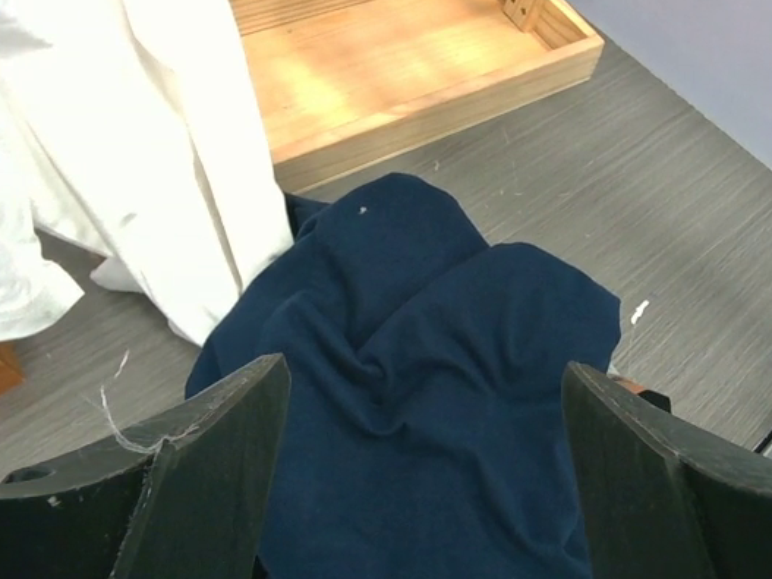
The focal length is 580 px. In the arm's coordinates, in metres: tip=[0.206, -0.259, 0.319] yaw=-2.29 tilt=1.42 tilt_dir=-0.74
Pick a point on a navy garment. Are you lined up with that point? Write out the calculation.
Navy garment: pixel (424, 531)
Where the gripper would land, going straight down: (388, 488)
Error right in the picture ~ 0.016 m
Error up in the picture ~ -0.019 m
Picture right, in the arm's axes = (cos(yaw), sin(yaw)) = (cos(-2.29), sin(-2.29)) = (-0.659, -0.752)
Picture up, in the arm's axes = (-sin(yaw), cos(yaw)) = (0.752, -0.659)
Move = error right * picture right + error up * picture up = 0.016 * (-0.659, -0.752) + (-0.019) * (0.752, -0.659) = (-0.025, 0.000) m
New position = tip + move = (0.206, -0.259) + (-0.025, 0.000) = (0.181, -0.259) m
Length of the move = sqrt((-0.025)**2 + 0.000**2) = 0.025 m
Lined up (within 0.02 m)? 0.025 >= 0.02, so no
